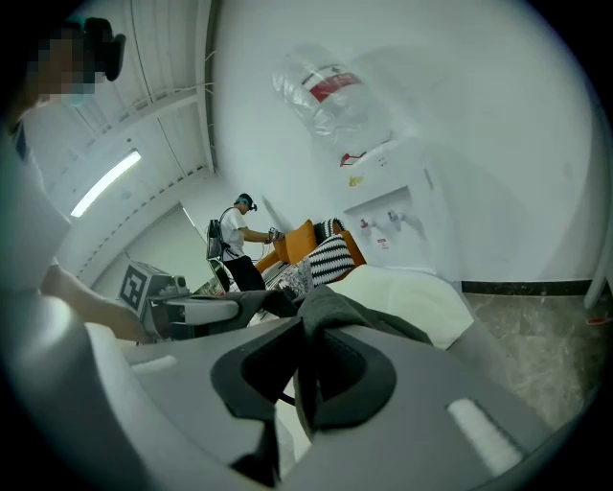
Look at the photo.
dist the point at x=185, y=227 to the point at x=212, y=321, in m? Estimated: 3.496 meters.
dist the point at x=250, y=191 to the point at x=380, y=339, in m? Estimated: 2.277 meters.
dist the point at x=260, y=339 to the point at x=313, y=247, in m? Estimated: 1.073 meters.
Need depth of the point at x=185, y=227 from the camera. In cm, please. Somewhere near 257.0 centimeters.
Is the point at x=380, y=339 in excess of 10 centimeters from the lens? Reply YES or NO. NO
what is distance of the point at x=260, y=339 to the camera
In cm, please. It's roughly 7.2 centimeters from the lens.
